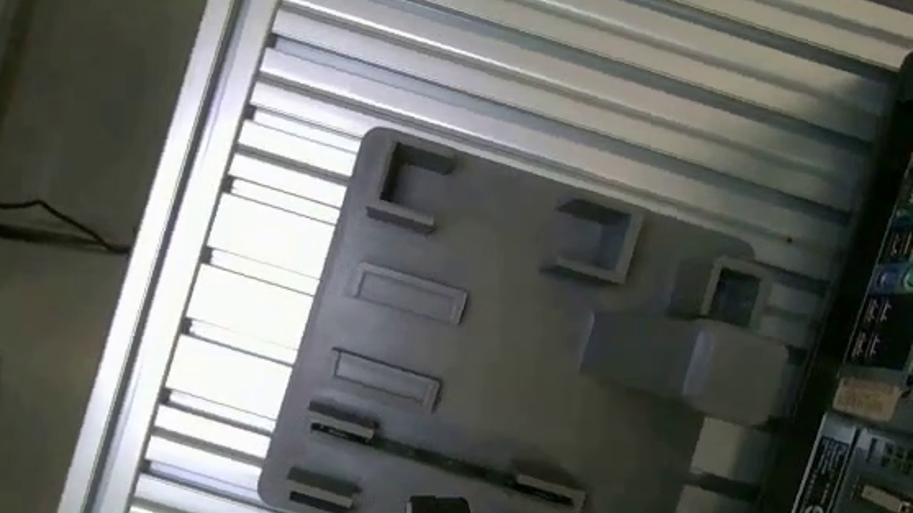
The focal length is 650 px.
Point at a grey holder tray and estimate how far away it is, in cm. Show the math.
Position in the image: (459, 371)
Edges: (312, 313), (699, 431)
Apparent size = √((699 - 312)² + (431 - 313)²) = 405 px
Real size ≈ 21.6 cm
Depth = focal length × real size / apparent size = 650 × 21.6 / 405 = 34.7 cm
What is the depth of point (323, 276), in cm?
33.7
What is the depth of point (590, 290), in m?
0.337
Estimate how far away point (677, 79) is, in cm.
34.4
